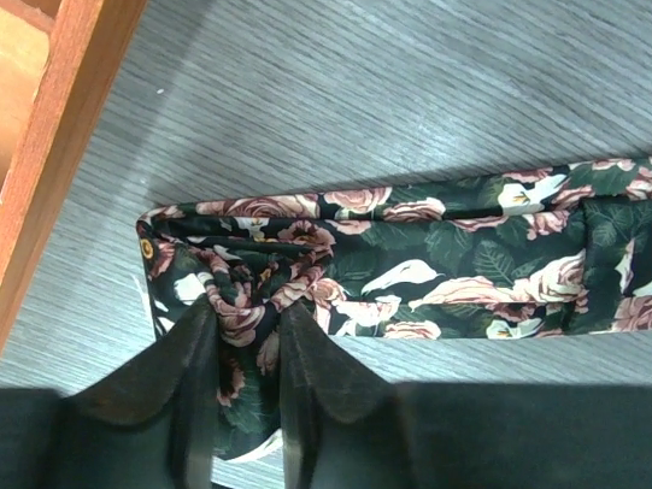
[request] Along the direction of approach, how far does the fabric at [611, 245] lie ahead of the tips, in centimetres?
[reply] 1.2 centimetres
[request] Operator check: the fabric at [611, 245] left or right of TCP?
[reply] right
